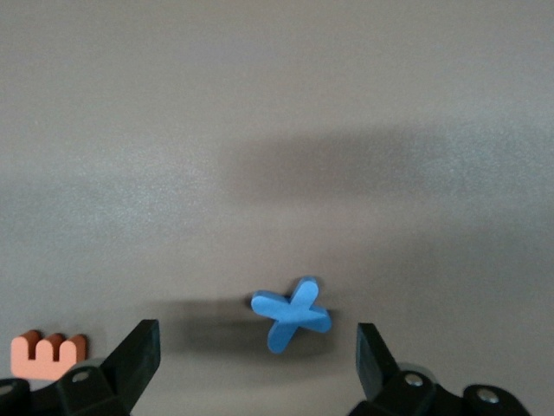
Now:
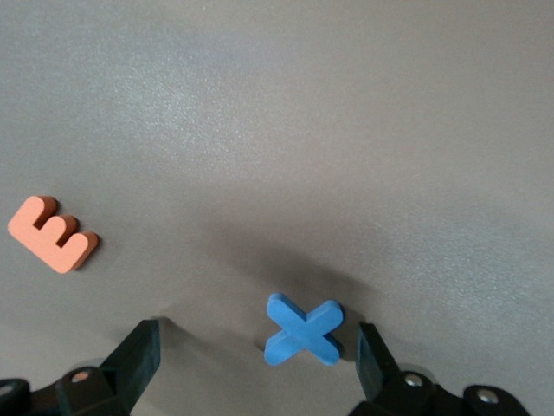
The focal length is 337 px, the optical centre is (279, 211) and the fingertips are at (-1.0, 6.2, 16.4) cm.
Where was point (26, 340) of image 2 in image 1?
out of view
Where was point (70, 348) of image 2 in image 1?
out of view
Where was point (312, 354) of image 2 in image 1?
[307, 328]
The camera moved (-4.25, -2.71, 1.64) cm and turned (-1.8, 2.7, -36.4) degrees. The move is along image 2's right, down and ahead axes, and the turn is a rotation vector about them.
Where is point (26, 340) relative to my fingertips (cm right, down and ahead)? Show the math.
Same point in image 1: out of view, so can't triangulate
Estimated depth ≈ 15.2 cm
Right of the camera ≈ -11.6 cm
Down from the camera ≈ 5.9 cm
From the fingertips = (right, down, depth) - fingertips = (-11.6, 5.9, 15.2) - (-1.0, 6.2, 16.4) = (-10.6, -0.3, -1.2) cm
Between the fingers? no
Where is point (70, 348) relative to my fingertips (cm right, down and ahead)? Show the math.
Same point in image 1: out of view, so can't triangulate
Estimated depth ≈ 15.2 cm
Right of the camera ≈ -9.6 cm
Down from the camera ≈ 6.3 cm
From the fingertips = (right, down, depth) - fingertips = (-9.6, 6.3, 15.2) - (-1.0, 6.2, 16.4) = (-8.6, 0.1, -1.2) cm
Between the fingers? no
